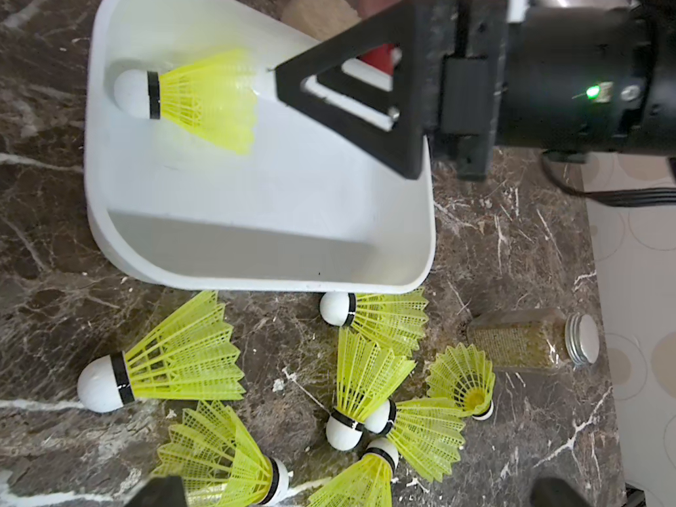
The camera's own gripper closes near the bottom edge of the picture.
Operator: would 200 mm of forward travel leave the gripper short of the outlying shuttlecock at (211, 452)
(Y/N)
Robot: N
Operator: How far left/right must the TCP travel to sit in line with the outlying shuttlecock at (211, 452)? I need it in mm. Use signs: + is right.
Robot: -90
